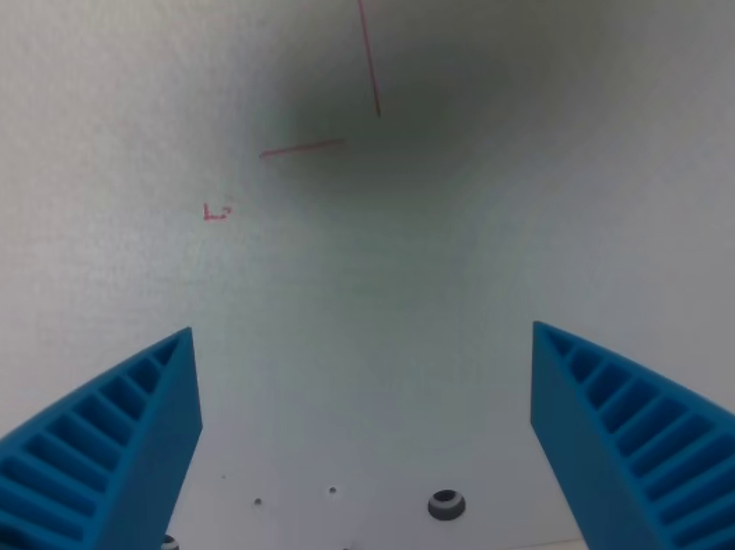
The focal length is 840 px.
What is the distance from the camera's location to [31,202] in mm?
351

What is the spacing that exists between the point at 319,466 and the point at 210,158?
159 millimetres

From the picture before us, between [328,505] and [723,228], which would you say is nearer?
[723,228]

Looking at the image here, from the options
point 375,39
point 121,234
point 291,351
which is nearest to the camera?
point 375,39

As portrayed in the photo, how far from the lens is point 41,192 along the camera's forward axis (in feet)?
1.15

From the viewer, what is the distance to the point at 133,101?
335 millimetres

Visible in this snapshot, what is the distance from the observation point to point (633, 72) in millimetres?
337

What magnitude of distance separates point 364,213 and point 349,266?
0.03 metres

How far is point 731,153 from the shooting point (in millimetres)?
352

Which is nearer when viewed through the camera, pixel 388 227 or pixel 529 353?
pixel 388 227

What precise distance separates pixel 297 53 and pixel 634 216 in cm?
15.6

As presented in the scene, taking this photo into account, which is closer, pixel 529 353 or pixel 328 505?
pixel 529 353

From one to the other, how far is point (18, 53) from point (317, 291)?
0.15 metres

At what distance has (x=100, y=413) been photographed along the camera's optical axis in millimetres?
121

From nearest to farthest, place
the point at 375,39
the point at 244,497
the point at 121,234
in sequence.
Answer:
the point at 375,39, the point at 121,234, the point at 244,497

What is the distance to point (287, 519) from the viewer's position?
1.375ft

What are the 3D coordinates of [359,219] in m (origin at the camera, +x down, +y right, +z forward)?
(-0.024, -0.004, 0.358)

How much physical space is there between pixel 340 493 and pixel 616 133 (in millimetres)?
211

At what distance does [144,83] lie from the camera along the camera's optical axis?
332mm

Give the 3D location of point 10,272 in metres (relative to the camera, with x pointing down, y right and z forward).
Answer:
(-0.001, -0.153, 0.363)

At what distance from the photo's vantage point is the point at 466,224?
1.184 feet

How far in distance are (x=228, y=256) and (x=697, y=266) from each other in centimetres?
20.3

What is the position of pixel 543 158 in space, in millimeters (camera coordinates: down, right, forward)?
(-48, 72, 350)
